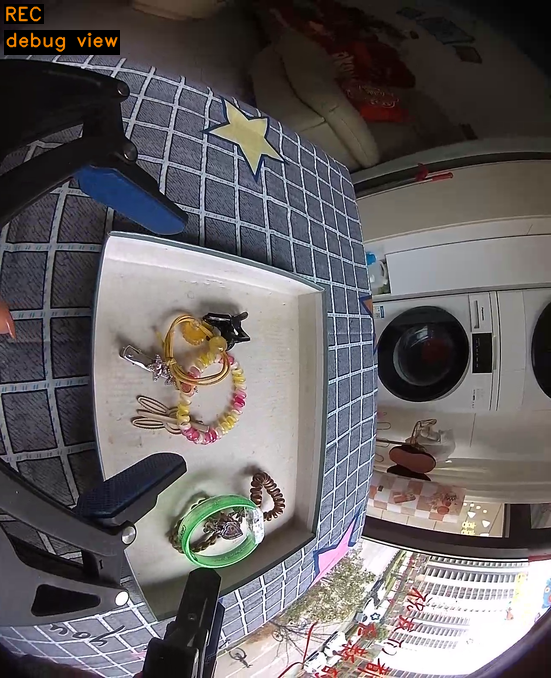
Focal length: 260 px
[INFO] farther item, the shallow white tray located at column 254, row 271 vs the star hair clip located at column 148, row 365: The shallow white tray
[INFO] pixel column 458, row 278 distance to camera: 1007 mm
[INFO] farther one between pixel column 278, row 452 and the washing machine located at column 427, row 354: The washing machine located at column 427, row 354
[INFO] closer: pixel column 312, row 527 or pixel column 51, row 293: Pixel column 51, row 293
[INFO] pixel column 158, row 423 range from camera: 167 mm
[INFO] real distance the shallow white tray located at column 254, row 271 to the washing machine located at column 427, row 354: 1181 mm
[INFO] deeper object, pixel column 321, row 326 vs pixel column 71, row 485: Pixel column 321, row 326
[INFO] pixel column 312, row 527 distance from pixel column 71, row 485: 260 mm
